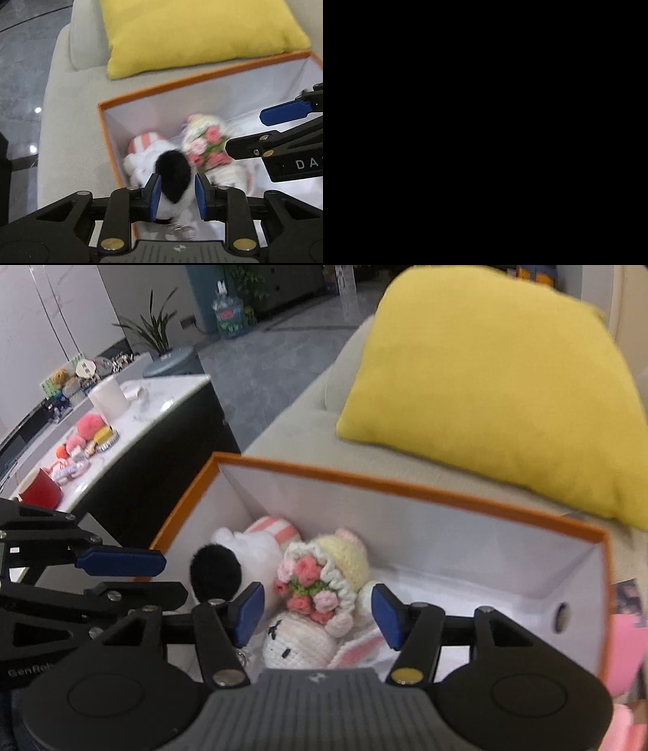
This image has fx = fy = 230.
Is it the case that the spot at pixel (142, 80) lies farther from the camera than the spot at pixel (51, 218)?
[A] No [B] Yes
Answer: B
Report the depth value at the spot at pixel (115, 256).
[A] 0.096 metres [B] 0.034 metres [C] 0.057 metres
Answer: C
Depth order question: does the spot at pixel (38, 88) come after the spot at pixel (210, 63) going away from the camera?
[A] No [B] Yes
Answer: B
